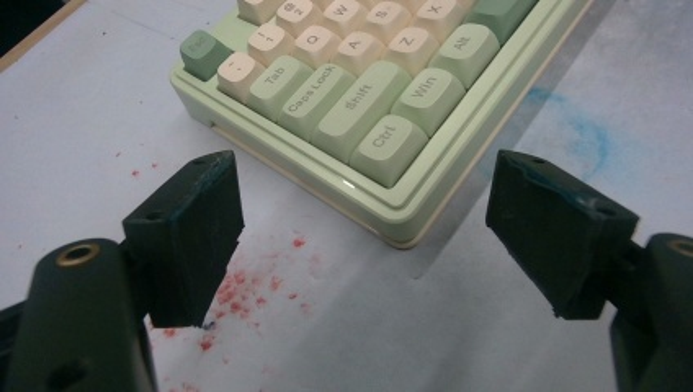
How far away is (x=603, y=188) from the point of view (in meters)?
0.117

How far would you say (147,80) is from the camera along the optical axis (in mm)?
229

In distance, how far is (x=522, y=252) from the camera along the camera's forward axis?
91mm

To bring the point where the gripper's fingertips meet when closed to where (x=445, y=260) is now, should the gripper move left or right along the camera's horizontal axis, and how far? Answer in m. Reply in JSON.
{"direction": "right", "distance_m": 0.029}

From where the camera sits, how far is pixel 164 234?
0.230 feet

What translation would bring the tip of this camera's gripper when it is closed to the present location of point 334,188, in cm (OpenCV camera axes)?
(-0.9, 0.2, 1.5)

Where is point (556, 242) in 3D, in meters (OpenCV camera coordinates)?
(0.047, 0.010, 0.080)

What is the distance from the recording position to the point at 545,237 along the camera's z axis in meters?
0.083

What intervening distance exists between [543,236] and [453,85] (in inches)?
2.38

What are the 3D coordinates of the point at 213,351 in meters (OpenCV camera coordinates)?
(-0.049, 0.057, 0.129)

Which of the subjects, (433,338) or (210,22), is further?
(210,22)

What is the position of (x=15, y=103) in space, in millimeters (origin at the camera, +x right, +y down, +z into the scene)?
(-249, -70, 265)

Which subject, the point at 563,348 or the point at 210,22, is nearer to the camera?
the point at 563,348

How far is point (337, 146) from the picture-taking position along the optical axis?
0.401 feet

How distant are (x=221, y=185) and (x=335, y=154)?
4.5cm

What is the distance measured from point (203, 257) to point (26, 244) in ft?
0.563

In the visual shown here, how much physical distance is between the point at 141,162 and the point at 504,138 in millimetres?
181

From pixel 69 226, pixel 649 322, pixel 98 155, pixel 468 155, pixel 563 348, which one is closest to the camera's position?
pixel 649 322

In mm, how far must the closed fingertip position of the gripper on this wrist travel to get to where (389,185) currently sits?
13

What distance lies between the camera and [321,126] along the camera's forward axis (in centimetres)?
12.4

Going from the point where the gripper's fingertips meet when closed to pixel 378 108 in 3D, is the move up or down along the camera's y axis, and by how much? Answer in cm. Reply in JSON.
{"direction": "up", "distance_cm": 2.6}

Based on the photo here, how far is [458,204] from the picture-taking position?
0.129 m

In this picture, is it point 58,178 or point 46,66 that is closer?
point 58,178

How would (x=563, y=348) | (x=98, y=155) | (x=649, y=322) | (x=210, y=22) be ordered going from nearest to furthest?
(x=649, y=322) < (x=563, y=348) < (x=98, y=155) < (x=210, y=22)

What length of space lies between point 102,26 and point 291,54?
0.234m

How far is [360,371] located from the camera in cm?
11.2
